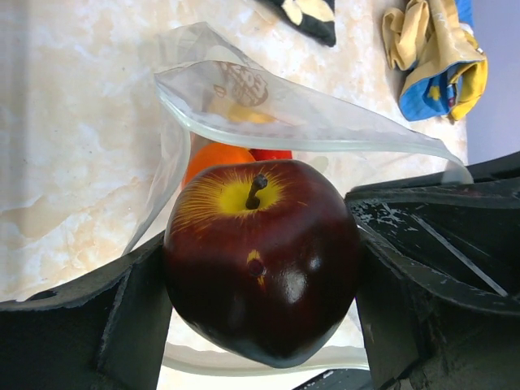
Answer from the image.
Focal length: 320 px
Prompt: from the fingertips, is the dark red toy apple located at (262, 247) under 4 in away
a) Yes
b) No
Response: a

